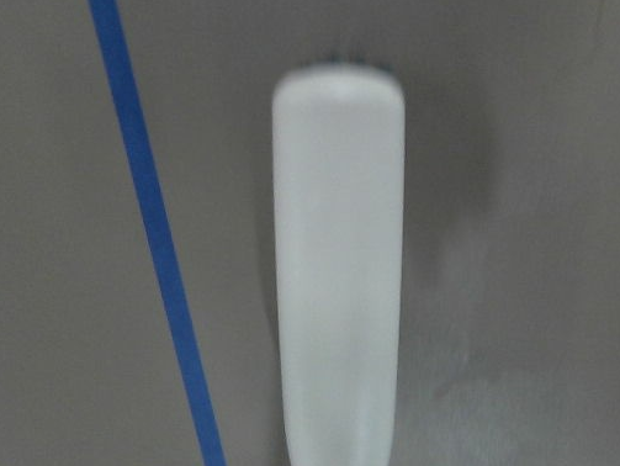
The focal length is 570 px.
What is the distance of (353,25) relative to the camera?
20.1 centimetres

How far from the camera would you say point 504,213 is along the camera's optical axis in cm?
22.0

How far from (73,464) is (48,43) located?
0.188 metres

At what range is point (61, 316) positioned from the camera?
247 millimetres

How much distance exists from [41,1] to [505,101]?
0.562 ft

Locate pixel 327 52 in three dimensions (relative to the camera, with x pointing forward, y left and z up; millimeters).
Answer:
(204, -6, 65)

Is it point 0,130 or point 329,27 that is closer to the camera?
point 329,27

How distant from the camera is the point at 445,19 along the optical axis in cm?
19.8

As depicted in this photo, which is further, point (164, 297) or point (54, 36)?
point (164, 297)

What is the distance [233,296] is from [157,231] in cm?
4.1

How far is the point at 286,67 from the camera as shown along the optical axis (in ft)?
0.680

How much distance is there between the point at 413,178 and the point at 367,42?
5.3 cm

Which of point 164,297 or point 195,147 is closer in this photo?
point 195,147

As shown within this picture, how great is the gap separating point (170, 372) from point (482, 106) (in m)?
0.171

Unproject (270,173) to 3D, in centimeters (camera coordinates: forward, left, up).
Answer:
(22.1, 1.5, 2.3)

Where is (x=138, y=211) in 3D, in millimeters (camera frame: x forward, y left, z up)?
(230, 68, 9)

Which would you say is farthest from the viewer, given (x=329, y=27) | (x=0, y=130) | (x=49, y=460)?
(x=49, y=460)

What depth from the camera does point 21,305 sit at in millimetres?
246

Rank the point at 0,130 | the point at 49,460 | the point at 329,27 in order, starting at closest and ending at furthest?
the point at 329,27
the point at 0,130
the point at 49,460

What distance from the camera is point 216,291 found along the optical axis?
0.785ft

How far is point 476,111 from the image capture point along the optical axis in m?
0.208

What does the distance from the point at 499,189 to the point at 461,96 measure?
3.9cm

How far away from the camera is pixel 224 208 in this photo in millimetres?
227
